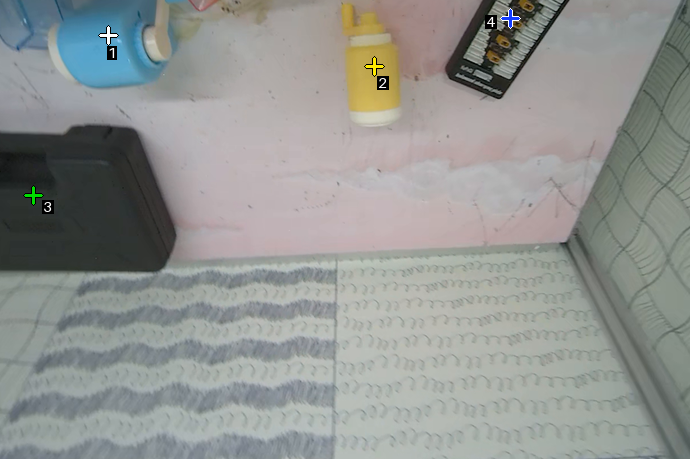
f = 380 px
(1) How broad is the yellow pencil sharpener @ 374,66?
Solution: 4.5 centimetres.
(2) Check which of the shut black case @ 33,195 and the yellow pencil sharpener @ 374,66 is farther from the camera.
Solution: The shut black case.
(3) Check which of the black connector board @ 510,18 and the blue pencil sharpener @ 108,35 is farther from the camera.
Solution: The black connector board.
